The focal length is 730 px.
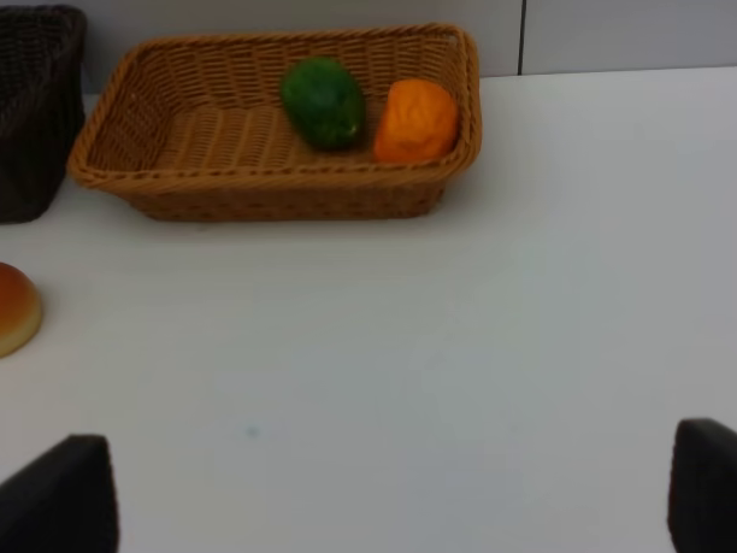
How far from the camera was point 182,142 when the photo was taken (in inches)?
25.97

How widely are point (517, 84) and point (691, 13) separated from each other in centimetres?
15.7

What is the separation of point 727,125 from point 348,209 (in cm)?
33.3

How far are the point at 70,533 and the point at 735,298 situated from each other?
49.3 cm

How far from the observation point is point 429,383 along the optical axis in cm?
47.0

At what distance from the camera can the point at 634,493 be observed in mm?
411

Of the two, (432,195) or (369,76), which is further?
(369,76)

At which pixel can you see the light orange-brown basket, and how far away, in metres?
[165,130], 0.665 metres

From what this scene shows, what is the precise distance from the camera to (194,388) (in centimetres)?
48.1

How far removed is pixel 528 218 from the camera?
56.6cm

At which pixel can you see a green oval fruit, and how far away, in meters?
(323, 103), 0.599 meters

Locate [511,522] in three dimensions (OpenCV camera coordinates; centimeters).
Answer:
(7.8, 13.5, 40.5)

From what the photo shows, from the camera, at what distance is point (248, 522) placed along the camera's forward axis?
1.365ft

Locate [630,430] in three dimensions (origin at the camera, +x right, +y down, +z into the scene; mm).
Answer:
(155, 91, 437)

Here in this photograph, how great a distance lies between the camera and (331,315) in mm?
515

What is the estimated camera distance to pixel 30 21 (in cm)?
64.9

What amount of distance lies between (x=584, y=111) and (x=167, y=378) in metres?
0.421

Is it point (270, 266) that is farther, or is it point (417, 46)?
point (417, 46)

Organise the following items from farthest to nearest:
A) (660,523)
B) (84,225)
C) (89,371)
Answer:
(84,225) > (89,371) > (660,523)
